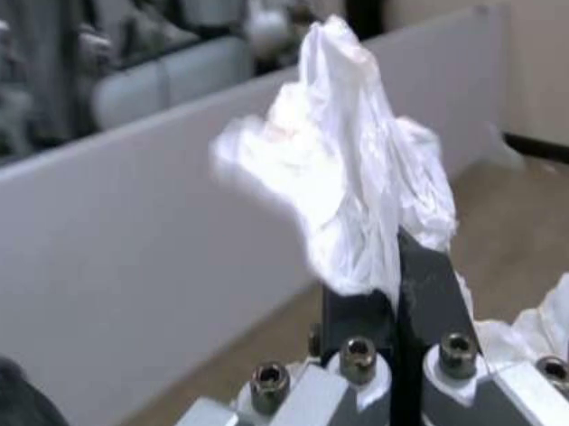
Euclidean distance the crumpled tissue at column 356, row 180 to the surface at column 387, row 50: 110.9 cm
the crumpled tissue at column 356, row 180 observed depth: 11.5 cm
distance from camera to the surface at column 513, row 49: 147.9 cm
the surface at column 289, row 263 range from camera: 106.0 cm
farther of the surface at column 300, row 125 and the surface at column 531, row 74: the surface at column 531, row 74
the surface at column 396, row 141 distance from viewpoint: 12.9 cm
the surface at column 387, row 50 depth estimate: 114.9 cm
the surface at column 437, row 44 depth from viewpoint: 127.6 cm
